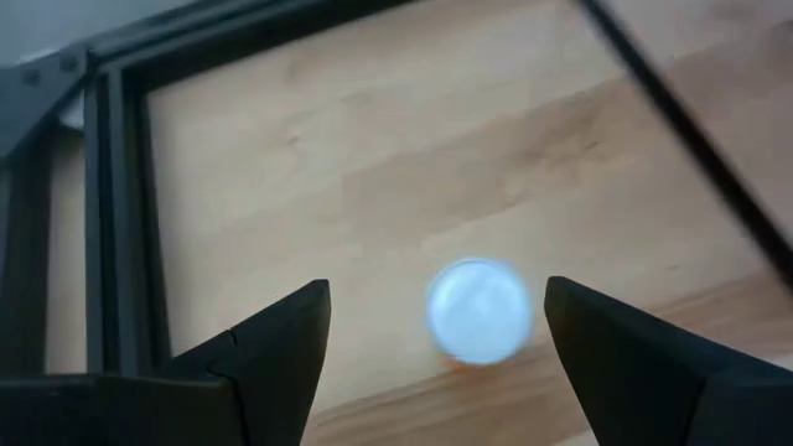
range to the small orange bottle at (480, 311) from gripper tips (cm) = 1.4
